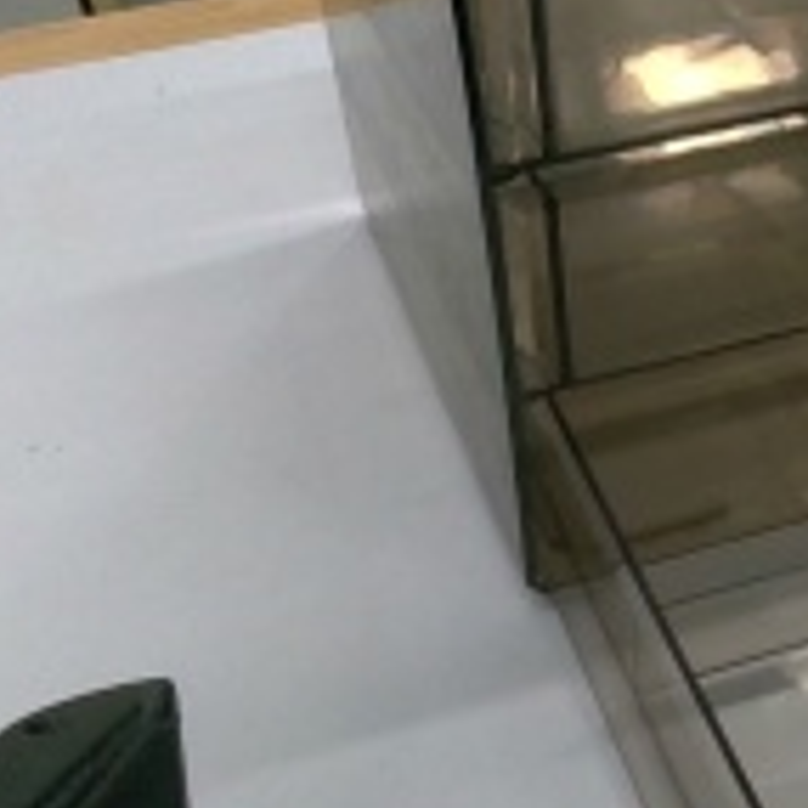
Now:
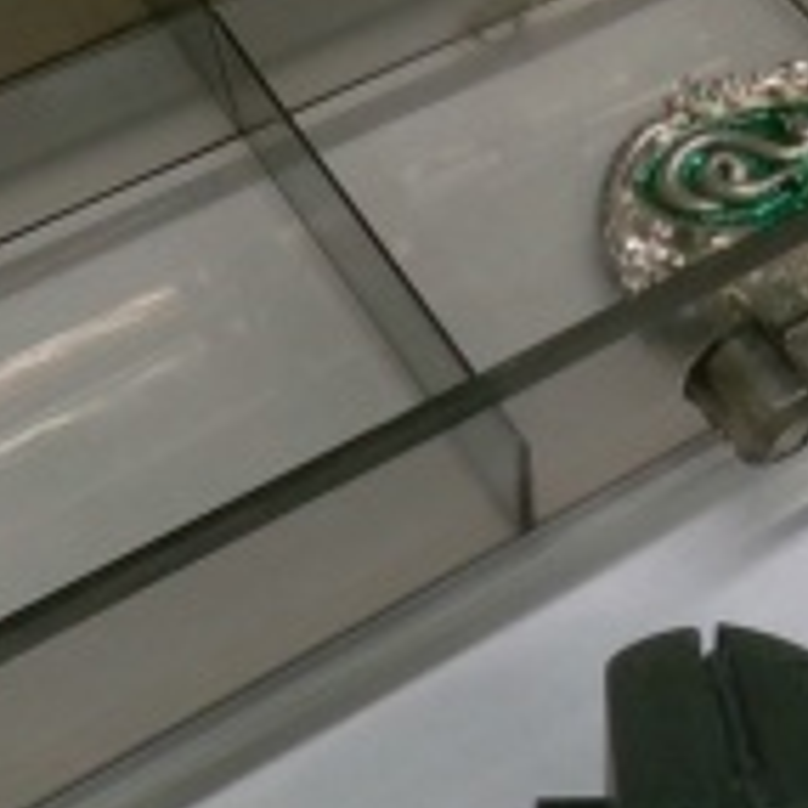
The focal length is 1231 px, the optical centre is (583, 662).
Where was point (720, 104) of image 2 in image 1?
out of view
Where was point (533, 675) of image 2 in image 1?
out of view
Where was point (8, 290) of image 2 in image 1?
out of view
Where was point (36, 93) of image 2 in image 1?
out of view
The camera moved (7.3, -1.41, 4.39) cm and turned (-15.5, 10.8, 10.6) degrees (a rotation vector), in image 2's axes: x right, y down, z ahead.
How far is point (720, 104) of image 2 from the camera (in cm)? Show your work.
In image 1: out of view, so can't triangulate
Depth ≈ 14.7 cm
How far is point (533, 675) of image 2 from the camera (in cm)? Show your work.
In image 1: out of view, so can't triangulate
Depth ≈ 12.3 cm
